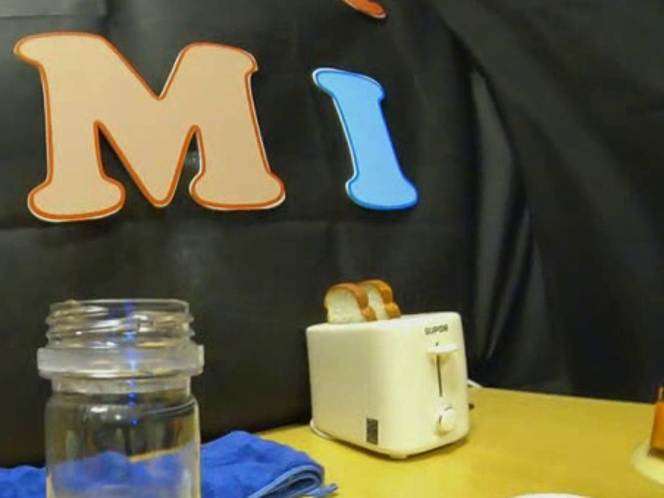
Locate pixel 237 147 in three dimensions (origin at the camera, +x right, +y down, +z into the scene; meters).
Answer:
(-0.110, -0.148, 0.587)

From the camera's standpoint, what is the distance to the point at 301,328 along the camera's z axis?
1.916 ft

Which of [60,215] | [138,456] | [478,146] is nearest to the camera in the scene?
[138,456]

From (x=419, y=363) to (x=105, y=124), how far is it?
0.46 m

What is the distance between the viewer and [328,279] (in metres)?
0.62

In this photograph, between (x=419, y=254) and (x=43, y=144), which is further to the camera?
(x=419, y=254)

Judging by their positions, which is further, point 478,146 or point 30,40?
point 478,146

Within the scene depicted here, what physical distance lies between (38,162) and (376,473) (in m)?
0.52

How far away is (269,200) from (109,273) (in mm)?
227

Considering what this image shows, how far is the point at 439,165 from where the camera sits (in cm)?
79.6

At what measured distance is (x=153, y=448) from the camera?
0.09m

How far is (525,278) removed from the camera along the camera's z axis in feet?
2.84

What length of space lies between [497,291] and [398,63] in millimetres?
478

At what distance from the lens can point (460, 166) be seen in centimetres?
82.7

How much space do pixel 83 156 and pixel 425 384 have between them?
0.47 metres

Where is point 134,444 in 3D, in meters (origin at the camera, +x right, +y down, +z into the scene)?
(-0.040, 0.047, 0.084)

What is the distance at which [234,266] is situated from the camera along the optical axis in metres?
0.55

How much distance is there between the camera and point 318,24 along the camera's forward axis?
0.76 m

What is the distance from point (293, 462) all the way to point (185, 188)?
1.199ft

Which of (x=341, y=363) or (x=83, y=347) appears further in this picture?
(x=341, y=363)

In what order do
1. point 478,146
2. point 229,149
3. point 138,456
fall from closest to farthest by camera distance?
point 138,456, point 229,149, point 478,146

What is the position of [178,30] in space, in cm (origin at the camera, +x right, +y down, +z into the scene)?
(-17.5, -37.0, 59.7)

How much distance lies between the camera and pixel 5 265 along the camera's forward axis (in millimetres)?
409
